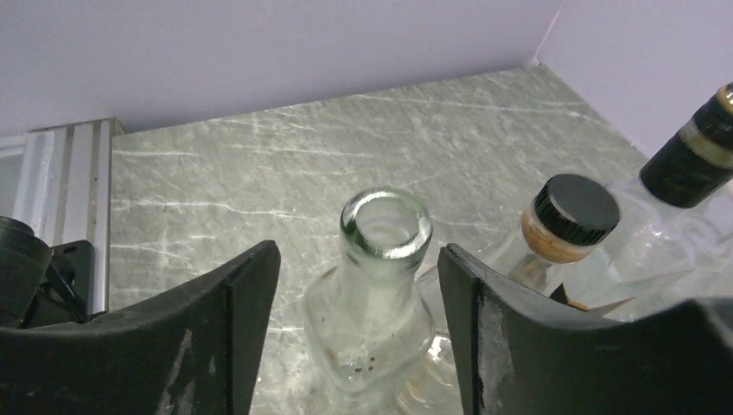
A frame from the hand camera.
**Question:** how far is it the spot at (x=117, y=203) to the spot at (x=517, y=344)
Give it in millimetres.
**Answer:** Around 468 mm.

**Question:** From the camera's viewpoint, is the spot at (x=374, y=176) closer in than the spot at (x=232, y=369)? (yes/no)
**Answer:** No.

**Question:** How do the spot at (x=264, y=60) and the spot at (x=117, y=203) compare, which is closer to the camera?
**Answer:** That's the spot at (x=117, y=203).

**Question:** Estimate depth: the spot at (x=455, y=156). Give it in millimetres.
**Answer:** Somewhere near 513 mm.

